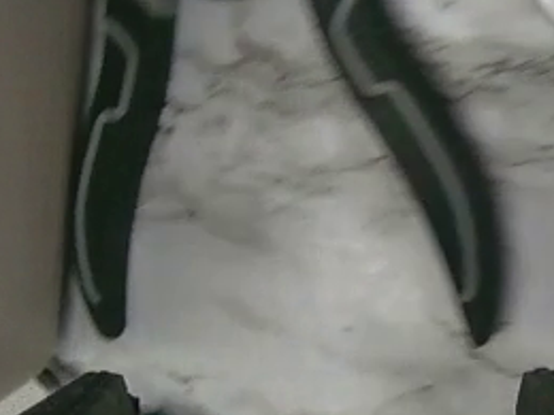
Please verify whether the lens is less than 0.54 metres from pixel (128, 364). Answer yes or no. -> Yes.
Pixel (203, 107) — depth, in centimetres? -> Approximately 22.5 centimetres.
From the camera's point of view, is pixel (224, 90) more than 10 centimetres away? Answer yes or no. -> Yes.
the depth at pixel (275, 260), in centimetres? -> Approximately 22.4 centimetres.
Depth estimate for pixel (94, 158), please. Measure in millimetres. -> Approximately 230 millimetres.
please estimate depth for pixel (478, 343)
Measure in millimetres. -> Approximately 197 millimetres.
